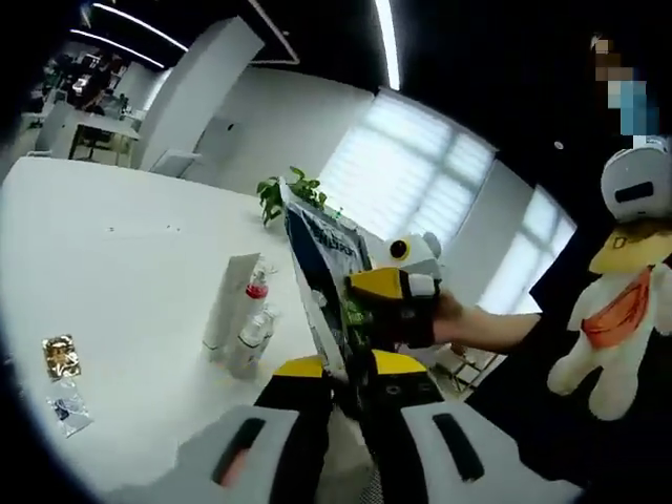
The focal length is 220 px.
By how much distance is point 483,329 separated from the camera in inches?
10.81

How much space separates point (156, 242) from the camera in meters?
0.417

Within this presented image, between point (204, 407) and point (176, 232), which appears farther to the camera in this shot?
point (176, 232)

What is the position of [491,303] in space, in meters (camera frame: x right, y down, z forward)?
(1.829, 0.635, 2.190)

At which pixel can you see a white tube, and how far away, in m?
(231,299), 0.243 m

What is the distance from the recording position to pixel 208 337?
248 millimetres

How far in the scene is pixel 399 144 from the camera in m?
2.363

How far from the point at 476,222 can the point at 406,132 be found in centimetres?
133.9

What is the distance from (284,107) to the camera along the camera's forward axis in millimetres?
2569

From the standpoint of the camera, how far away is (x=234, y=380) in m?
0.268

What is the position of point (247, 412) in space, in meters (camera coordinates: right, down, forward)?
(-0.030, 0.052, 0.053)

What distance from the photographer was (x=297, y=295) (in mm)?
647

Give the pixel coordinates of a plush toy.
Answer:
(630, 305)

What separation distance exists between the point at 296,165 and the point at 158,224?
2339mm

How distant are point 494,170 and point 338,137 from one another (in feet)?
6.446

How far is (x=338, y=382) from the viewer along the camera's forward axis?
8.4cm

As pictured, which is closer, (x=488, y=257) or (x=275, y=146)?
(x=488, y=257)

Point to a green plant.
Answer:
[272, 198]

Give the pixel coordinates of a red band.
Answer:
(258,291)

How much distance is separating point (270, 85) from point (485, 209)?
11.466 ft

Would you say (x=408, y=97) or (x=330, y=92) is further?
(x=330, y=92)

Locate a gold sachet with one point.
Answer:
[60, 355]

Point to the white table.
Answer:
(126, 263)
